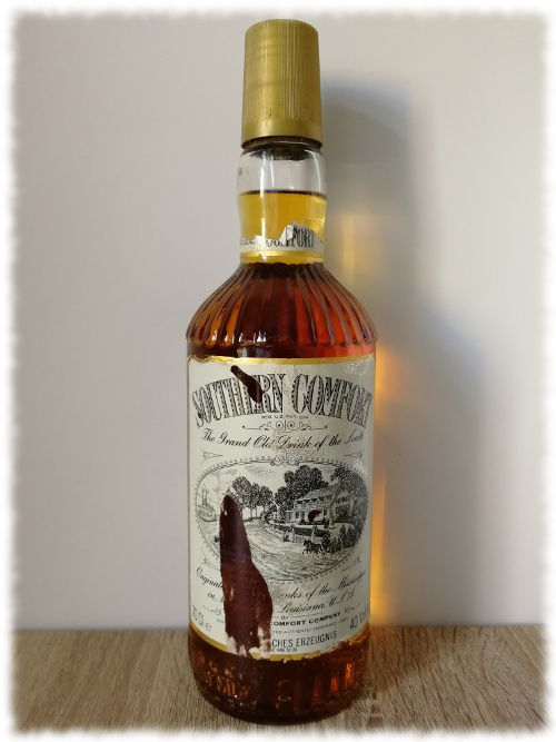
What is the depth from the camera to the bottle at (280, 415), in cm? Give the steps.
Edge pixels: (280, 22), (280, 720)
Real span across the view ≈ 31.5 cm
Span in pixels = 720 − 22 = 698 px
Focal length ≈ 580 px
Depth = focal length × real span / span in pixels = 580 × 31.5 / 698 = 26.2 cm
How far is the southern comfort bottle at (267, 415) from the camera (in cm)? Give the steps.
Edge pixels: (280, 22), (280, 720)
Real span across the view ≈ 31.5 cm
Span in pixels = 720 − 22 = 698 px
Depth = focal length × real span / span in pixels = 580 × 31.5 / 698 = 26.2 cm
